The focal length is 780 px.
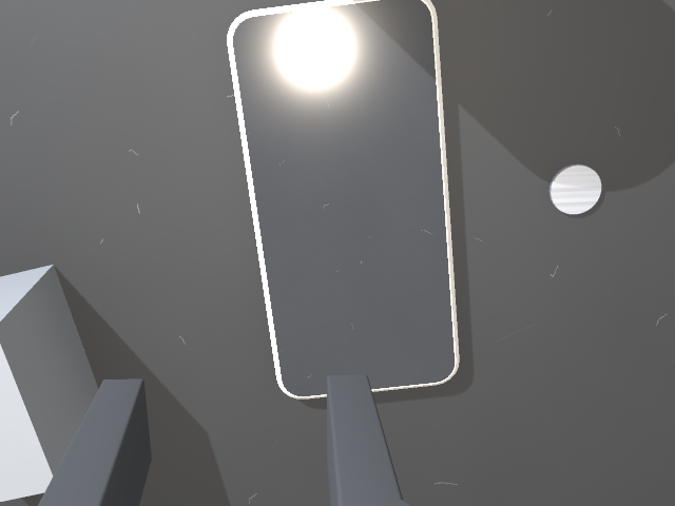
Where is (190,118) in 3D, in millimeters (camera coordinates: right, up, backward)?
(-51, 47, -269)

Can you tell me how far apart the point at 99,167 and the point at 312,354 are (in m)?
0.103

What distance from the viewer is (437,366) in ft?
0.965

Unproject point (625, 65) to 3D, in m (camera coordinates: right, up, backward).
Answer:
(0.098, 0.064, -0.270)

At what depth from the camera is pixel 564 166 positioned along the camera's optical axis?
28.1 cm

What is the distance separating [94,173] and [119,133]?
0.018 meters

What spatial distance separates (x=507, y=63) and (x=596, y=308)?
9.9cm

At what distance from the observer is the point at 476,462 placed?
31.8 cm

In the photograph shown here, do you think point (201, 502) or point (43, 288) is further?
point (201, 502)

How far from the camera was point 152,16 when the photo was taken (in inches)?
10.16

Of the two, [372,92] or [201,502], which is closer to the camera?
[372,92]

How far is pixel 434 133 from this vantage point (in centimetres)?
26.6

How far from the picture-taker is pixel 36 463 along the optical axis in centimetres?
24.4

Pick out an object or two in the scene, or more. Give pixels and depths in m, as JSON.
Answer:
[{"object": "phone", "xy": [348, 190], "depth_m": 0.271}, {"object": "coin", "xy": [575, 189], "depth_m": 0.281}]

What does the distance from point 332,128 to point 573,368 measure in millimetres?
134

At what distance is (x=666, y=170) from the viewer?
28.3cm

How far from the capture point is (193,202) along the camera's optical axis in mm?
279
